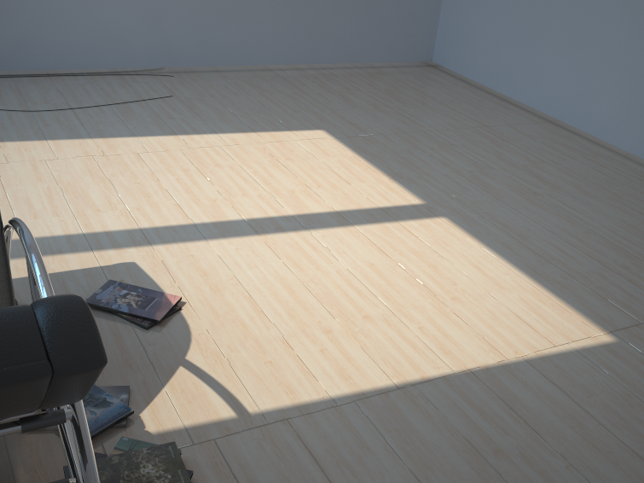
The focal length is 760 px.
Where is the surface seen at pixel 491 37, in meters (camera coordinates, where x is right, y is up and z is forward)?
(1.41, 1.69, 6.27)

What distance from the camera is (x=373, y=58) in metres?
6.70

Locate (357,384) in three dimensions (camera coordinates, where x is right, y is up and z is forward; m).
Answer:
(0.13, -0.50, 2.64)

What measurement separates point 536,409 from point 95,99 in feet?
12.2

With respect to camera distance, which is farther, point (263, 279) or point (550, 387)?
point (263, 279)

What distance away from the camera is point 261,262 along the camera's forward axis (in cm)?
335

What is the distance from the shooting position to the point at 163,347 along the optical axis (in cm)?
272

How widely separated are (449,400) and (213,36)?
4.17 meters

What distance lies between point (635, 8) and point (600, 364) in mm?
3092

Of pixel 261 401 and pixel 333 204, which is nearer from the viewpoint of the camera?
pixel 261 401

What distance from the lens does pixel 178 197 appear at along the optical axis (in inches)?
152

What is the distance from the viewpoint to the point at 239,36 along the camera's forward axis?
19.8ft

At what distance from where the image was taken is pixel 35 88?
5205 millimetres

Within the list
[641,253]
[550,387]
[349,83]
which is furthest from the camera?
[349,83]

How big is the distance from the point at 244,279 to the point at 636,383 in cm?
161

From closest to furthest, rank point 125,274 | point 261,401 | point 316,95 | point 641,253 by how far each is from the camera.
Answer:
point 261,401, point 125,274, point 641,253, point 316,95

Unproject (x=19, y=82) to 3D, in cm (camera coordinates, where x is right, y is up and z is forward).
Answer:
(-208, 109, 529)

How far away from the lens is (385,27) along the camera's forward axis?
21.7ft

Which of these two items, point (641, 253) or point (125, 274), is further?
point (641, 253)

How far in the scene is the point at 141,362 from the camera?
2628 millimetres

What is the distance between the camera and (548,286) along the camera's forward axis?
3.42 metres

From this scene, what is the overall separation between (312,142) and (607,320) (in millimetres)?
2272

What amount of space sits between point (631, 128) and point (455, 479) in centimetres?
368
